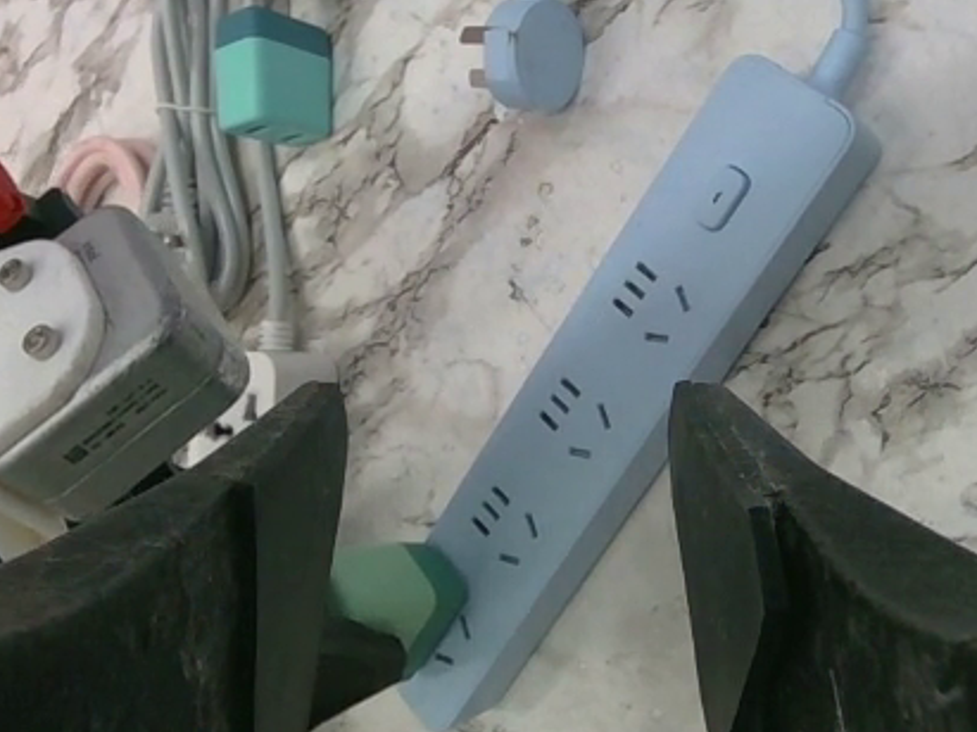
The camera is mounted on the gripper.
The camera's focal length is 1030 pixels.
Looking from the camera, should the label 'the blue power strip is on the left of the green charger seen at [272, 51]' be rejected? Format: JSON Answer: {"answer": "yes"}
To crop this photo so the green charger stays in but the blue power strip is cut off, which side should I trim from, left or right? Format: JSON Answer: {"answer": "right"}
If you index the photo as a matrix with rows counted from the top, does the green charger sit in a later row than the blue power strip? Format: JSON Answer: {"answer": "no"}
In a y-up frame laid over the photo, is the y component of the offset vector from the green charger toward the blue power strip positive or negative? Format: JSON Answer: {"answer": "negative"}
